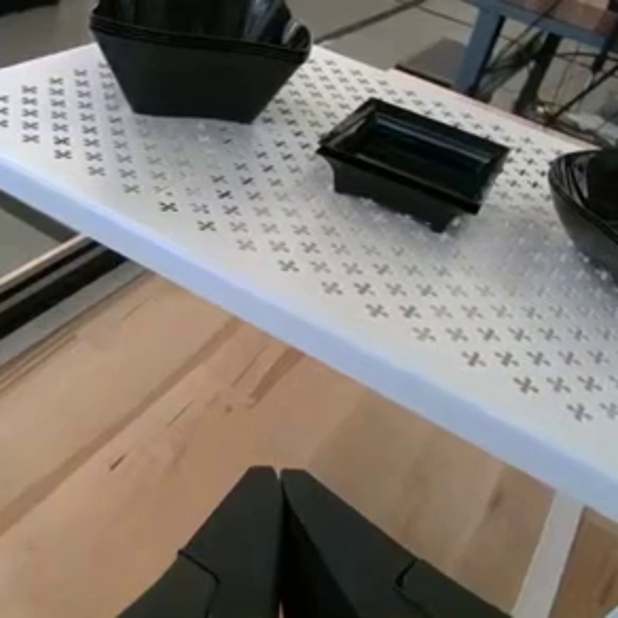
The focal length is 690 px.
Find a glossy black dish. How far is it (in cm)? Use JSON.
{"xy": [411, 161], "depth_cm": 26.3}
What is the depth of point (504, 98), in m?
2.363
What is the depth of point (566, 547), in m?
0.350
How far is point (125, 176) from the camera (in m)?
0.243
